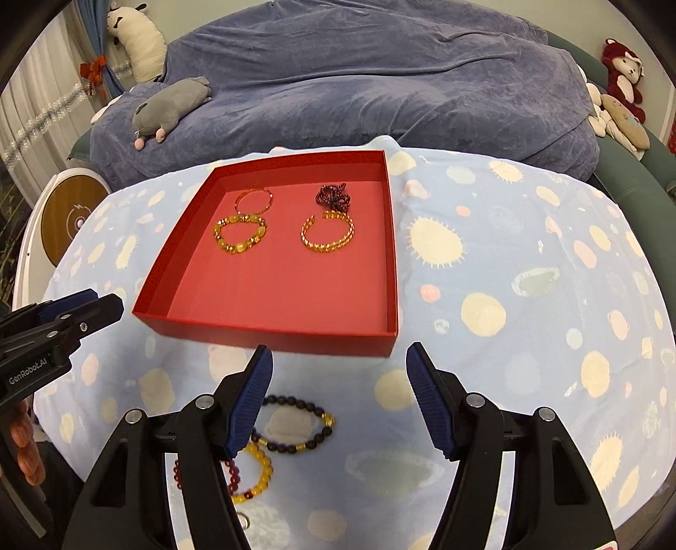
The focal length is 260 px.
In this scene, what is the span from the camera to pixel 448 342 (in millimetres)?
207

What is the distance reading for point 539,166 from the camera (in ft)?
2.207

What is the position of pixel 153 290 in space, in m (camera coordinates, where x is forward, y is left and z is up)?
(0.224, 0.194, -0.005)

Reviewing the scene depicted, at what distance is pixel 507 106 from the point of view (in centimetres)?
61.9

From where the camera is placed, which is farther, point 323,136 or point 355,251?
point 323,136

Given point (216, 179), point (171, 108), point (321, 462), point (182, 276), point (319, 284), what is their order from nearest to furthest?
point (321, 462) < point (319, 284) < point (182, 276) < point (216, 179) < point (171, 108)

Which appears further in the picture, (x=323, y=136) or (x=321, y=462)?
(x=323, y=136)

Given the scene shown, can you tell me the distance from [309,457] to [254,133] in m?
0.892

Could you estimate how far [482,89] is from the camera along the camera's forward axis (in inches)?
26.77

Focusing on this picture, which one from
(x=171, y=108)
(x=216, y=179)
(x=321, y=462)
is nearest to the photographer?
(x=321, y=462)

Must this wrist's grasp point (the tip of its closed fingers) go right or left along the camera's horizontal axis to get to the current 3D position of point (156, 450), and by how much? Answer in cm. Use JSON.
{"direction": "left", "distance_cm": 5.8}

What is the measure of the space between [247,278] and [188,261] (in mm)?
94

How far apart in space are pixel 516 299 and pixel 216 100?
4.403 ft

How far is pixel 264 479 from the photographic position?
6.08 inches

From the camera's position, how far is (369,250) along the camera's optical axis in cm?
26.8

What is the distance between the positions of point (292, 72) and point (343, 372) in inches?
48.54

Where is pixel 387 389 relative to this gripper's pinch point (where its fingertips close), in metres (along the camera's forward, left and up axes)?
(0.062, -0.036, -0.045)

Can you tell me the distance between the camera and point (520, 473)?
1.93 inches

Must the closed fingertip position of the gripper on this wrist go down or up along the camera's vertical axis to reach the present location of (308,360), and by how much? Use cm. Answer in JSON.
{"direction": "down", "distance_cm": 2.6}

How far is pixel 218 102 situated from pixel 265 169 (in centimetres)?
96.6

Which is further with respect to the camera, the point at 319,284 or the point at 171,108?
the point at 171,108

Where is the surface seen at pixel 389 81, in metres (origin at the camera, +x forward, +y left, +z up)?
(0.749, -0.188, 0.756)

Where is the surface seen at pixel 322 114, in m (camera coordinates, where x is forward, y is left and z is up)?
(0.695, 0.054, 0.530)

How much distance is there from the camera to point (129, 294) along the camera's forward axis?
271 mm

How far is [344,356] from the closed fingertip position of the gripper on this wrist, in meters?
0.083

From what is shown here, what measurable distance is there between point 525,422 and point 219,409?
102 millimetres

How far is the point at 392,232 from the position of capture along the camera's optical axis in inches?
8.44
